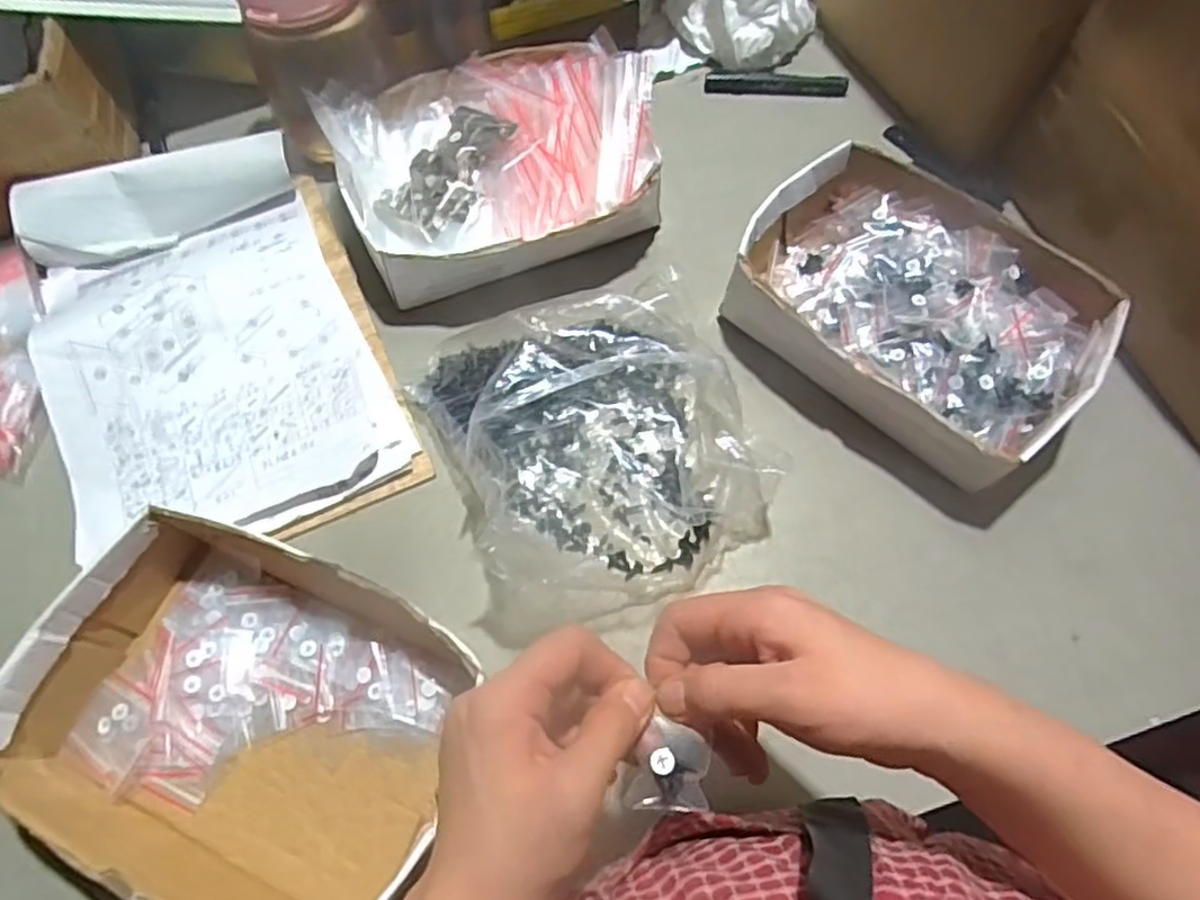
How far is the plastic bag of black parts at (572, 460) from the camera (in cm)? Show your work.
Endpoints: (474, 550), (775, 455)
Physical span ≈ 21.1 cm
Span in pixels = sqrt((775 - 474)^2 + (550 - 455)^2) = 316 px
Focal length ≈ 730 px
Depth = focal length * physical span / span in pixels = 730 * 21.1 / 316 = 48.7 cm
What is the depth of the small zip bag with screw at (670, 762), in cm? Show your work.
Endpoints: (658, 713), (658, 811)
Physical span ≈ 4.3 cm
Span in pixels = 811 - 713 = 98 px
Depth = focal length * physical span / span in pixels = 730 * 4.3 / 98 = 32.0 cm
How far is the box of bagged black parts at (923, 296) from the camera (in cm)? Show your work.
Endpoints: (770, 194), (1077, 414)
Physical span ≈ 28.2 cm
Span in pixels = sqrt((1077 - 770)^2 + (414 - 194)^2) = 378 px
Depth = focal length * physical span / span in pixels = 730 * 28.2 / 378 = 54.5 cm
